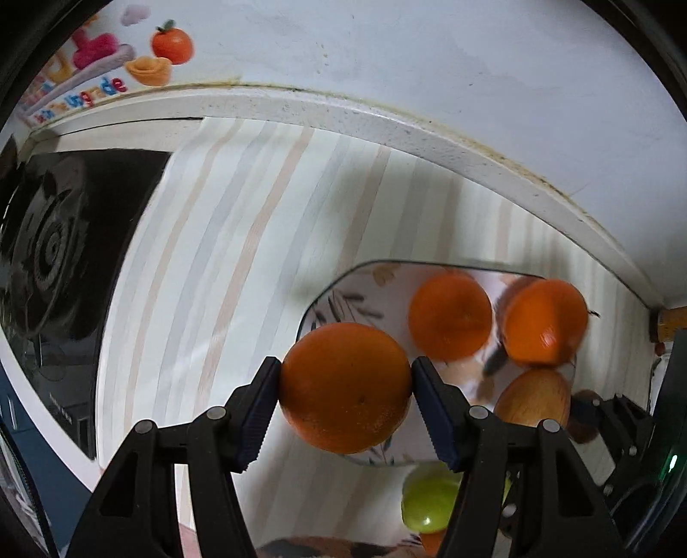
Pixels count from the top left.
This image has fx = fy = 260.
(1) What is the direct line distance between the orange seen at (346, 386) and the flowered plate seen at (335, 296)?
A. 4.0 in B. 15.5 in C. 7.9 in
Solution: A
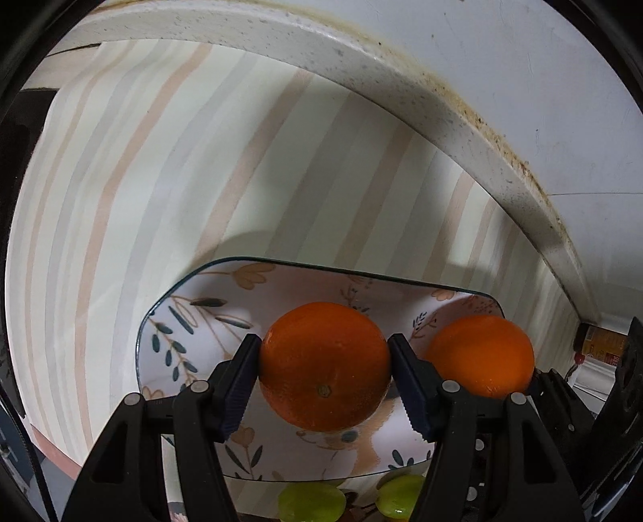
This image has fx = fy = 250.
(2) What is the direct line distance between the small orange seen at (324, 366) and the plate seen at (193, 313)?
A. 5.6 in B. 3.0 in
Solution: B
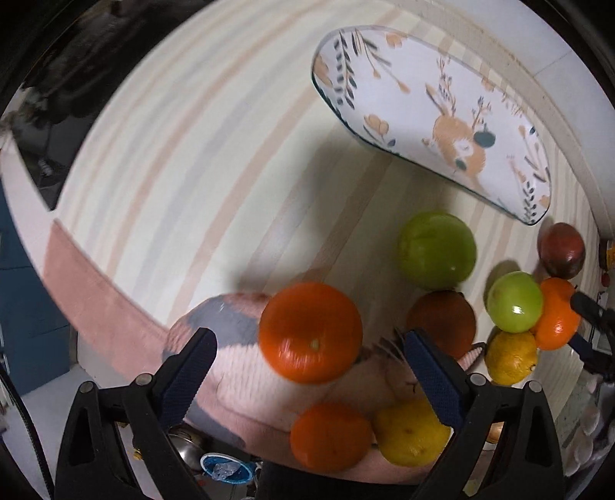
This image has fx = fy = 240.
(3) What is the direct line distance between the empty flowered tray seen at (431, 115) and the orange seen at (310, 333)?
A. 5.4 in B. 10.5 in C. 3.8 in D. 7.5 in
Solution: D
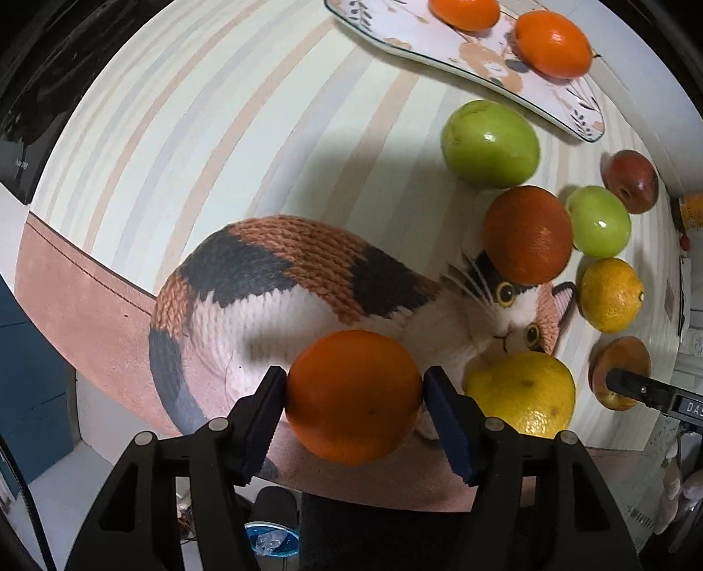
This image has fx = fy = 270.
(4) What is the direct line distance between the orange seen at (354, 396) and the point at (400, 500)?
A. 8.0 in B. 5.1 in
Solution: B
